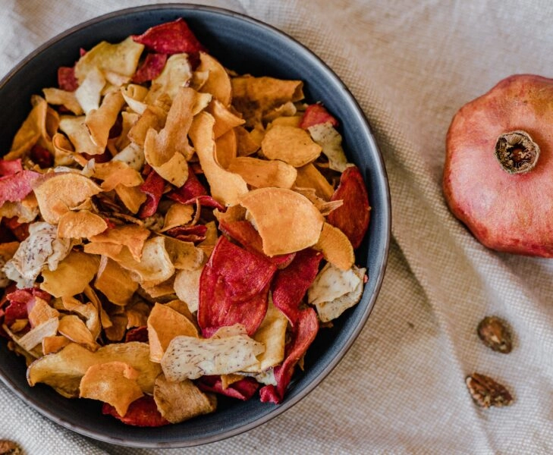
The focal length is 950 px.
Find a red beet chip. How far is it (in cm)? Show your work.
Position in the image: (234, 288)
Edges: (225, 325), (242, 248)
Size in pixels = sqrt((242 - 225)**2 + (325 - 248)**2) = 79 px
Actual size ~ 3.5 cm
Depth = focal length * actual size / size in pixels = 950 * 3.5 / 79 = 42.1 cm
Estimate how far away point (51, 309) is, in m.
0.426
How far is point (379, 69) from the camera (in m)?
0.513
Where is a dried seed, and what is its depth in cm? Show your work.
Position in the image: (488, 391)
Edges: (465, 380), (510, 403)
Size in pixels = sqrt((510 - 465)**2 + (403 - 380)**2) = 51 px
Actual size ~ 2.6 cm
Depth = focal length * actual size / size in pixels = 950 * 2.6 / 51 = 48.4 cm
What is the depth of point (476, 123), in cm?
46.9
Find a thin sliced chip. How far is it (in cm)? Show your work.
Position in the image: (83, 358)
Edges: (28, 371), (158, 364)
Size in pixels = sqrt((158 - 28)**2 + (371 - 364)**2) = 130 px
Actual size ~ 5.8 cm
Depth = focal length * actual size / size in pixels = 950 * 5.8 / 130 = 42.4 cm
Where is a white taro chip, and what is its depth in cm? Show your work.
Position in the image: (208, 356)
Edges: (161, 362), (264, 349)
Size in pixels = sqrt((264 - 161)**2 + (362 - 349)**2) = 104 px
Actual size ~ 4.5 cm
Depth = focal length * actual size / size in pixels = 950 * 4.5 / 104 = 41.1 cm
